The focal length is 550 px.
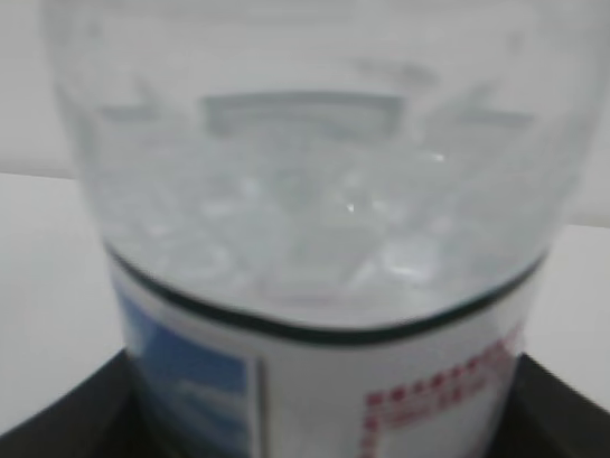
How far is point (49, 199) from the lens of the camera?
54.8 centimetres

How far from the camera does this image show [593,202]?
436mm

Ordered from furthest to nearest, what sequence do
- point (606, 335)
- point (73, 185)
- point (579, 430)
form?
point (73, 185), point (606, 335), point (579, 430)

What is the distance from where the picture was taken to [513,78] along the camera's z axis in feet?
1.227

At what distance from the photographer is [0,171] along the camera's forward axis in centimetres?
60.4

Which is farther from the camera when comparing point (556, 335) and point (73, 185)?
point (73, 185)

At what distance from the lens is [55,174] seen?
583 millimetres

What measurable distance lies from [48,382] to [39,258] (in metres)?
0.151

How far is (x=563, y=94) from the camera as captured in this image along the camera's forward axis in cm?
38.0

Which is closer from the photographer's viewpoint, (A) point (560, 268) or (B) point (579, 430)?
(B) point (579, 430)

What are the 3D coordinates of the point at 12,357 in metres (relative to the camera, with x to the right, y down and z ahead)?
(-0.188, 0.083, 0.365)

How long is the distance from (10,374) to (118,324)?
0.224 feet

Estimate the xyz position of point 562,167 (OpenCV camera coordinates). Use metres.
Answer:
(0.191, -0.046, 0.403)

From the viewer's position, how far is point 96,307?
0.403 m

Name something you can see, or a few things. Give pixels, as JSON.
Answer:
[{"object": "bottle", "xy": [318, 190]}]

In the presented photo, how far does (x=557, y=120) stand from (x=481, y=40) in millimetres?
81

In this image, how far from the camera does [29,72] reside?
0.516m

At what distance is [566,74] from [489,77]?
0.054m
